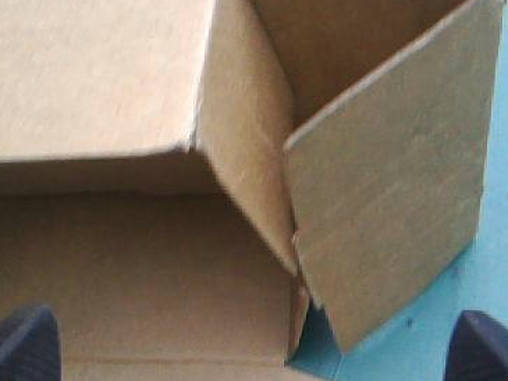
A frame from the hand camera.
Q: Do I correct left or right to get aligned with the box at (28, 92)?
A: left
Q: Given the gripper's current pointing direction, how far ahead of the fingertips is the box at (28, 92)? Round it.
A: 18 centimeters
